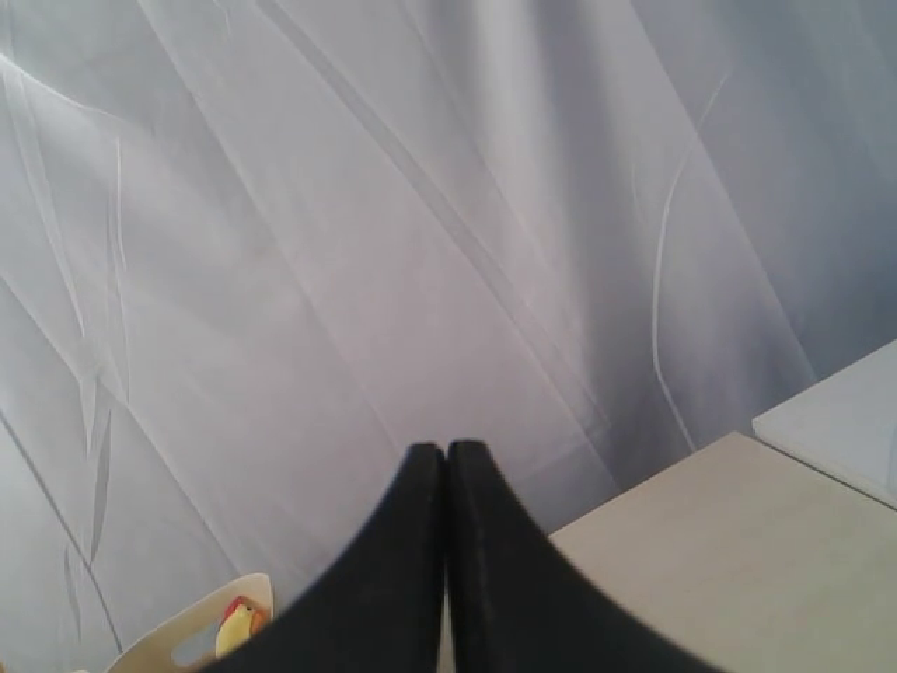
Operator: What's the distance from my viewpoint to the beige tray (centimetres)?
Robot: 70.0
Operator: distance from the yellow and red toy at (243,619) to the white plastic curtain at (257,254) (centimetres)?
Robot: 39.7
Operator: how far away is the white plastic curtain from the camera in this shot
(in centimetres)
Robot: 82.7
